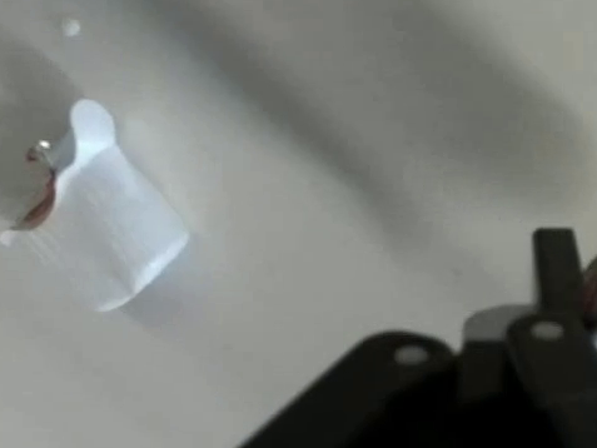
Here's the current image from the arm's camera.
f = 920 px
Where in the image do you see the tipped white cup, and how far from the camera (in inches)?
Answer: (105, 219), 8.4 inches
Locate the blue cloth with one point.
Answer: No blue cloth in view
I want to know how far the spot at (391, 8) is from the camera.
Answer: 7.4 inches
